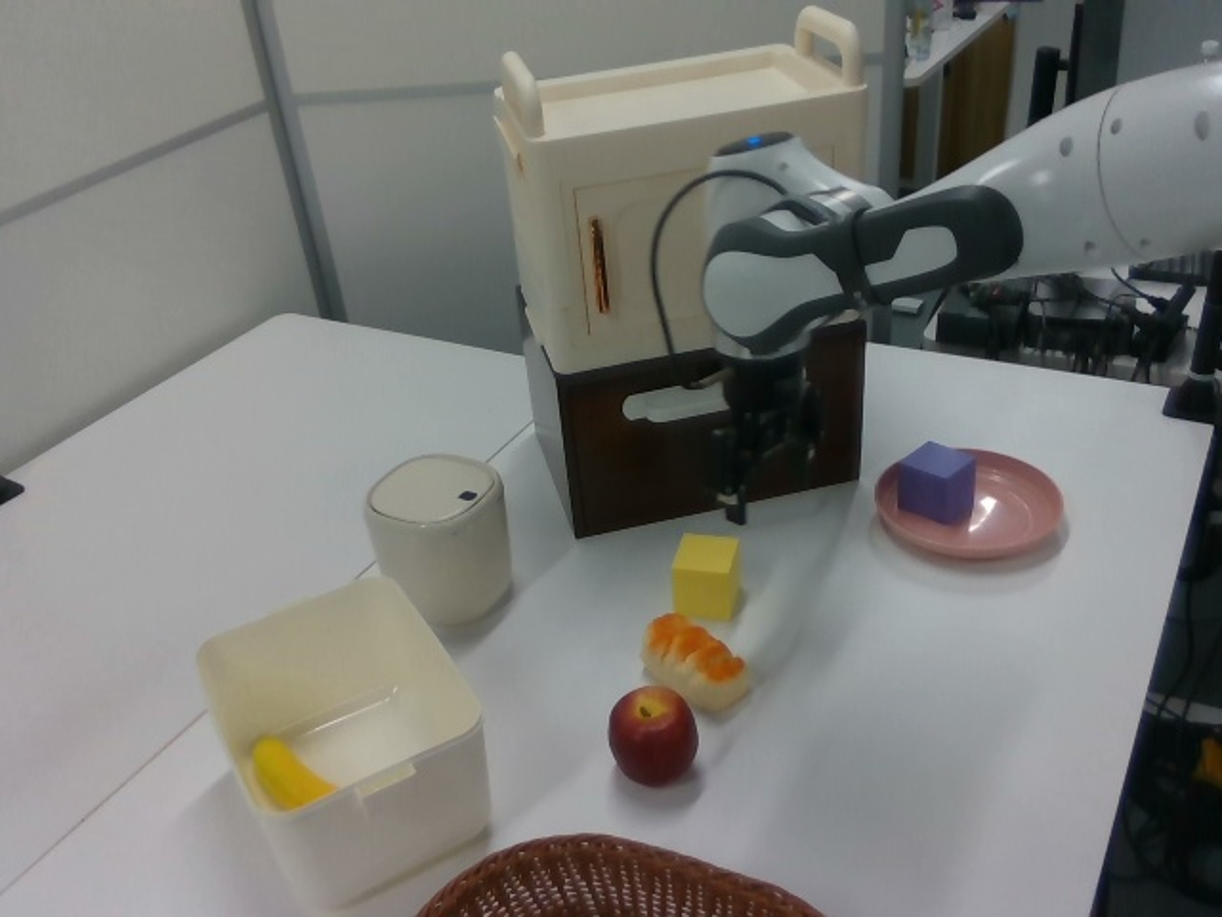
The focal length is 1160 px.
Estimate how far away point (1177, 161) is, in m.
0.65
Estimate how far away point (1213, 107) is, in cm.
63.7
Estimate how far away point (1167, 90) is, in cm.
66.4
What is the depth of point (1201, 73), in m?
0.66
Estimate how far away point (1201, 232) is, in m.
0.67
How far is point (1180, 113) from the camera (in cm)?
65.0
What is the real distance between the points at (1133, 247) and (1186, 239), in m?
0.03
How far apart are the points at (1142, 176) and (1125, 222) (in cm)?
3.0
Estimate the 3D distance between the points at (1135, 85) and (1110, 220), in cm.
8.1
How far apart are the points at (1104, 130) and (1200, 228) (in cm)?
7.9
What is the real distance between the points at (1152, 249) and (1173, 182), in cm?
5.2
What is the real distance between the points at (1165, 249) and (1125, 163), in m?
0.06
